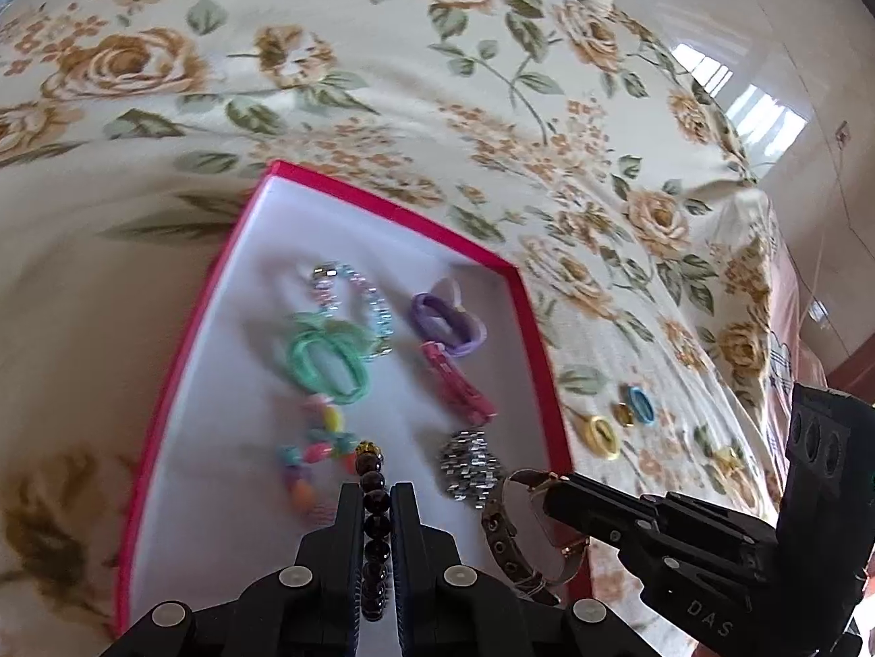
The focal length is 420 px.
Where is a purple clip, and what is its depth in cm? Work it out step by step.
Pixel: (465, 335)
Edges: (427, 292), (468, 353)
Apparent span = √((468 − 427)² + (353 − 292)²) = 73 px
Real span ≈ 4.8 cm
Distance = focal length × real span ÷ apparent span = 420 × 4.8 ÷ 73 = 27.6 cm
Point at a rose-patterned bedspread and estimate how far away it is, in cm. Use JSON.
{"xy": [443, 107], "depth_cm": 45.3}
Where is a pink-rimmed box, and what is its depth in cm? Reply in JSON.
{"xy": [210, 524], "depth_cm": 15.0}
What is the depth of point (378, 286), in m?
0.268
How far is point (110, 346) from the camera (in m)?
0.167
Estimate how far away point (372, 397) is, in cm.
22.0
